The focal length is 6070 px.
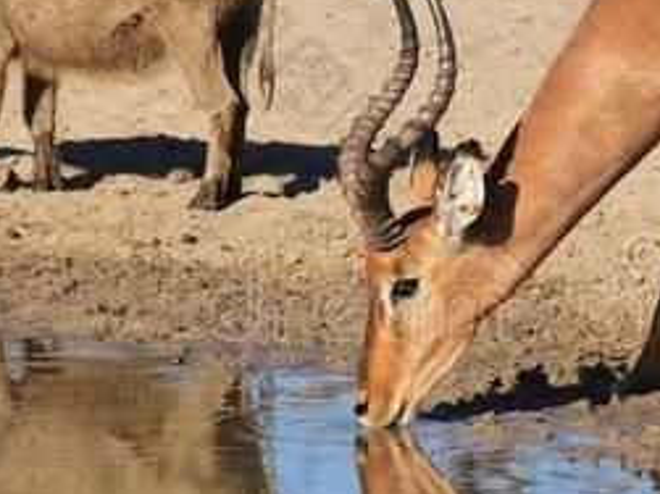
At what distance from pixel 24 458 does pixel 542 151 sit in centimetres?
199

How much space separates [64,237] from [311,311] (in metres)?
2.76

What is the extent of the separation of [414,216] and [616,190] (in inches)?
278

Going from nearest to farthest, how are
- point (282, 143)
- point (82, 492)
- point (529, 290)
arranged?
point (82, 492), point (529, 290), point (282, 143)

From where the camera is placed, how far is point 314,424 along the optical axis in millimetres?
20289

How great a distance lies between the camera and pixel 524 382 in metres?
21.5

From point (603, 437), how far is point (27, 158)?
9.84 m

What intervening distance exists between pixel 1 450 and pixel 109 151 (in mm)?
10433

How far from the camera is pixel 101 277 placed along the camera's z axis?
2504cm

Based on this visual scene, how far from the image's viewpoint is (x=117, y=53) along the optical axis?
91.3ft

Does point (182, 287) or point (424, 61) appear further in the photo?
point (424, 61)

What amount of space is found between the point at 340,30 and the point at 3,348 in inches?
398

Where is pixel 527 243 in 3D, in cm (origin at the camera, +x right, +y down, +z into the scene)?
(64, -1, 1971)

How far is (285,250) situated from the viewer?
25878 mm

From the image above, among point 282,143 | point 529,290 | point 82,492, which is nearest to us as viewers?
point 82,492

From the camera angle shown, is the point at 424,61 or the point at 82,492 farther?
the point at 424,61

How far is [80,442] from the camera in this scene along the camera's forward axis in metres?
19.7

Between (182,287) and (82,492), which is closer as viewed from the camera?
(82,492)

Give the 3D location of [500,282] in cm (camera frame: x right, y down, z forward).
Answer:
(56, 12, 1973)

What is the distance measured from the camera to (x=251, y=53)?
92.5ft

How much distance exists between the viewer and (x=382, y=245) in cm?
1958

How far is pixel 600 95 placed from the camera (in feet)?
64.4

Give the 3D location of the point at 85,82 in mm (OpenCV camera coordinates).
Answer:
(-1166, -784, 29024)
